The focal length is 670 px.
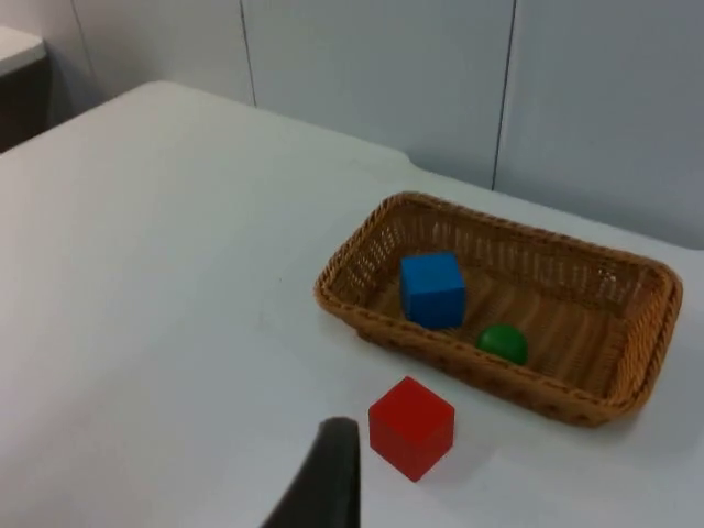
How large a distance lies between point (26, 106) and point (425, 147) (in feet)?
2.866

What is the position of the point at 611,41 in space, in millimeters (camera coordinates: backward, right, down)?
(-687, 264, -246)

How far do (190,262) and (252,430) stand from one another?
0.255 m

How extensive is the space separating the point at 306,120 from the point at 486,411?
58.1 centimetres

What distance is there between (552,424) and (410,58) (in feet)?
1.608

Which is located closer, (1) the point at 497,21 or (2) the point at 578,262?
(2) the point at 578,262

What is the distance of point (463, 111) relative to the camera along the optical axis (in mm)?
834

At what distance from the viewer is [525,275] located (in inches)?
26.44

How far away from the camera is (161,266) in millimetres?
746

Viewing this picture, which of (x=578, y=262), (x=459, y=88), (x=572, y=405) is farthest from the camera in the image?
(x=459, y=88)

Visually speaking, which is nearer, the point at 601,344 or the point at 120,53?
the point at 601,344

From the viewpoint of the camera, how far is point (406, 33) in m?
0.815

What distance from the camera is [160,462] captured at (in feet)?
1.782

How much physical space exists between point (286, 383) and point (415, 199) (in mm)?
240

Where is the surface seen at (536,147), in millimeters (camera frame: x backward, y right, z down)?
(-807, 222, -162)

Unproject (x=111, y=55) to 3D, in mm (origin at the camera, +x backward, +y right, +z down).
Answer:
(-1169, -413, -394)

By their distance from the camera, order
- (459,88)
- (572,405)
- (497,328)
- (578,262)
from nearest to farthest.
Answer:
1. (572,405)
2. (497,328)
3. (578,262)
4. (459,88)

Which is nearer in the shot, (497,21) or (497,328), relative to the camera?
(497,328)

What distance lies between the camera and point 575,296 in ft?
2.145

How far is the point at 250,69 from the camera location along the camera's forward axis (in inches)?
39.50

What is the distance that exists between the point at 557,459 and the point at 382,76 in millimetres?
545

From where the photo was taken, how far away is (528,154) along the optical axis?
0.819 metres

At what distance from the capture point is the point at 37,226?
0.817 m
